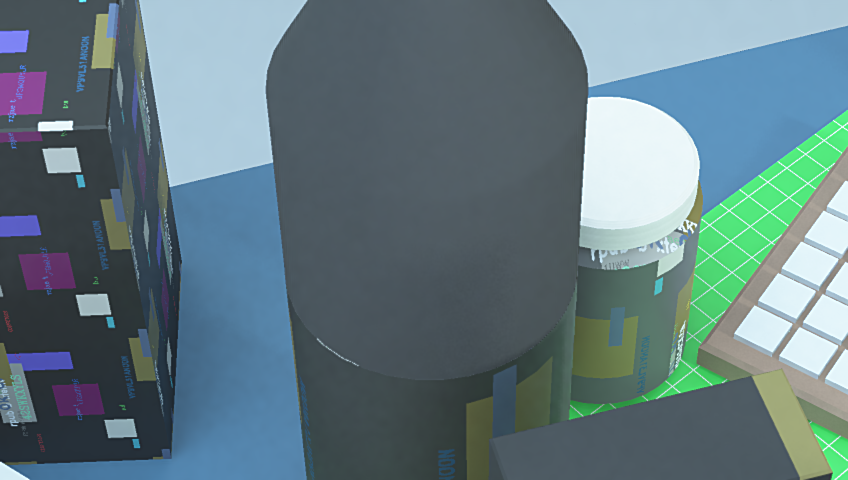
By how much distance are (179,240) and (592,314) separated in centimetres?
19.1

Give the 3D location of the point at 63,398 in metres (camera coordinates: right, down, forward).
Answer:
(-0.128, 0.056, 0.741)

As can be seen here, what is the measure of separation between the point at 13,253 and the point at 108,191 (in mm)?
45

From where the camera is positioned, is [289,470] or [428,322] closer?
[428,322]

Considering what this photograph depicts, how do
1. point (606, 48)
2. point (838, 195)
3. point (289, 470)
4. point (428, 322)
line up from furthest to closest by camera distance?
point (606, 48) → point (838, 195) → point (289, 470) → point (428, 322)

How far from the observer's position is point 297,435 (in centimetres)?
77.8

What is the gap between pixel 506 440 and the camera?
0.57 m

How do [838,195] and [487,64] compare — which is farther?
[838,195]

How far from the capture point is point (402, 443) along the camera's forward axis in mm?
626

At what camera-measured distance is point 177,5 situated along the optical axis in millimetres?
2047

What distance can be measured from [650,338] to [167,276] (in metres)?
0.18

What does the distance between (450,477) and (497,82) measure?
0.503 feet

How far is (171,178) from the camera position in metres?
1.90

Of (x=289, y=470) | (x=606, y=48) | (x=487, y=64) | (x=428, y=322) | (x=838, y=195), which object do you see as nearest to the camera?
(x=487, y=64)

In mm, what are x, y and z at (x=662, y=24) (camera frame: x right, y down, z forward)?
(230, -208, 2017)

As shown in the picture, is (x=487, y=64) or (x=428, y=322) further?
(x=428, y=322)

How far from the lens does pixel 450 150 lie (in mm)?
537

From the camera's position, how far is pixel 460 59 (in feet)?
1.73

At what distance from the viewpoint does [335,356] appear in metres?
0.61

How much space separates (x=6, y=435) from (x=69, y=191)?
136mm

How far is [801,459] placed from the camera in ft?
1.86

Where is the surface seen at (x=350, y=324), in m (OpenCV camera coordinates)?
(-0.021, 0.024, 0.591)

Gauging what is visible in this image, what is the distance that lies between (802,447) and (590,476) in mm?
59
